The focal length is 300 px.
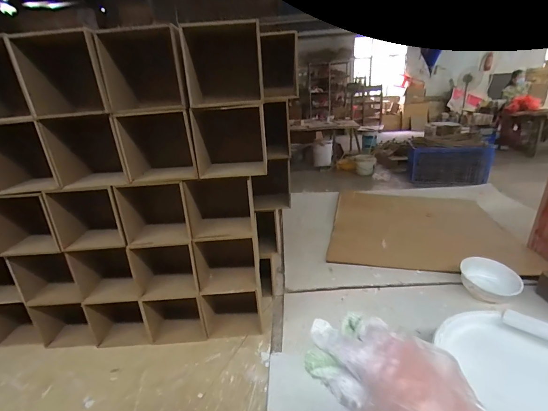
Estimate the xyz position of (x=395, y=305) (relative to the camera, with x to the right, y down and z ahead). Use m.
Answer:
(0.268, 0.221, 0.653)

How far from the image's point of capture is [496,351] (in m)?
0.460

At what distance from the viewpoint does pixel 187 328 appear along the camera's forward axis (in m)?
0.649

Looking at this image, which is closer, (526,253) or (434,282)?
(434,282)

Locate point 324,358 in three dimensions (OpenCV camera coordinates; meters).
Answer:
(0.044, 0.131, 0.255)

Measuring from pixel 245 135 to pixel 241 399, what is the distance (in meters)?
0.500

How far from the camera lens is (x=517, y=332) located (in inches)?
18.32

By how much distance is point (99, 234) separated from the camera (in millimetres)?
575

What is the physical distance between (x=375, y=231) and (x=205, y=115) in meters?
0.692

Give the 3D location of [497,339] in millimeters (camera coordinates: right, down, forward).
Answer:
(353, 211, 469)

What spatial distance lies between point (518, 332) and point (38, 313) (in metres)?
0.866

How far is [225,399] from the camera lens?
47.7 cm

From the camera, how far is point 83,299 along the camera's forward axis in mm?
584

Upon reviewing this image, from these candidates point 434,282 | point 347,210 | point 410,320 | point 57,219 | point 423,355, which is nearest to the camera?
point 423,355

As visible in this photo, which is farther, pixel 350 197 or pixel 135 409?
pixel 350 197

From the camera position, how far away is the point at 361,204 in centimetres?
120.8

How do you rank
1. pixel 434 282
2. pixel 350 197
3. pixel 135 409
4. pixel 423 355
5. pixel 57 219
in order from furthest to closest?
pixel 350 197, pixel 434 282, pixel 57 219, pixel 135 409, pixel 423 355

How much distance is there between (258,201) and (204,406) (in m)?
0.375

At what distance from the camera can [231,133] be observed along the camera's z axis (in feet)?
2.027

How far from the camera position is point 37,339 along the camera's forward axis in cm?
62.0

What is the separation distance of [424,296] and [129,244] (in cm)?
62.6

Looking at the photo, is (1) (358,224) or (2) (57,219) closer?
(2) (57,219)

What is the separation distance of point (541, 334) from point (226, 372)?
505mm
